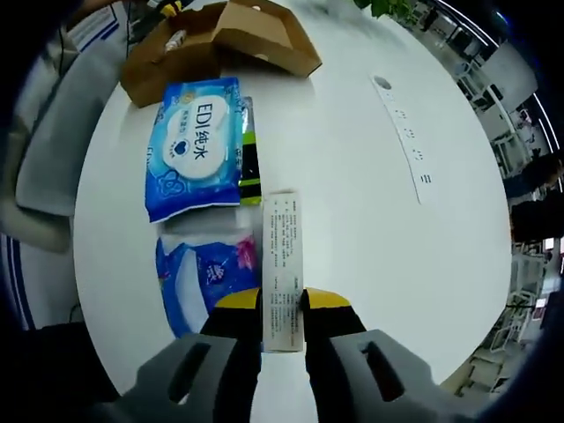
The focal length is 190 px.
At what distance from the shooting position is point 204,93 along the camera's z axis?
18.4 centimetres

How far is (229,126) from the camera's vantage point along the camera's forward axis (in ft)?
0.58

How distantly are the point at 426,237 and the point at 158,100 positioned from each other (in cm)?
47.0

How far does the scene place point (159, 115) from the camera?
177 millimetres

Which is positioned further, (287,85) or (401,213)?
(287,85)

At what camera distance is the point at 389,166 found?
0.23 m

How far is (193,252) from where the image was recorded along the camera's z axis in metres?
0.13

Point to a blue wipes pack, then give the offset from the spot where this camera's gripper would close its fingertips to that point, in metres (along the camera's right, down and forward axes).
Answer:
(196, 145), offset (-0.100, -0.120, 0.040)

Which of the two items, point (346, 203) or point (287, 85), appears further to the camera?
point (287, 85)

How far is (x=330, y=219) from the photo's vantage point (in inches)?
7.90

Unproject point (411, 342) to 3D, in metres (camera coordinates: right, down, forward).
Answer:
(0.193, 0.202, 0.173)

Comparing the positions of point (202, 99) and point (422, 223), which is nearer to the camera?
point (202, 99)

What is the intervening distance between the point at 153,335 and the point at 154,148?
228 mm

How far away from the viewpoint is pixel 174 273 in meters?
0.13

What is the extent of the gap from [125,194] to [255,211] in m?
0.18

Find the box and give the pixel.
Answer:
(220, 43)

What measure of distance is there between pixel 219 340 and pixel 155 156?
7.48 inches

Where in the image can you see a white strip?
(405, 132)

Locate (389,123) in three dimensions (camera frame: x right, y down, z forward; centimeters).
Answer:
(17.4, -13.9, 24.5)

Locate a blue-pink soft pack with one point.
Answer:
(207,272)

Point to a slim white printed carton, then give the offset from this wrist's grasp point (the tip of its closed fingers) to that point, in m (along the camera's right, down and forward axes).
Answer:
(282, 256), offset (-0.012, -0.022, 0.000)

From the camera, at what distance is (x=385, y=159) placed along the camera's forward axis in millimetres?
227
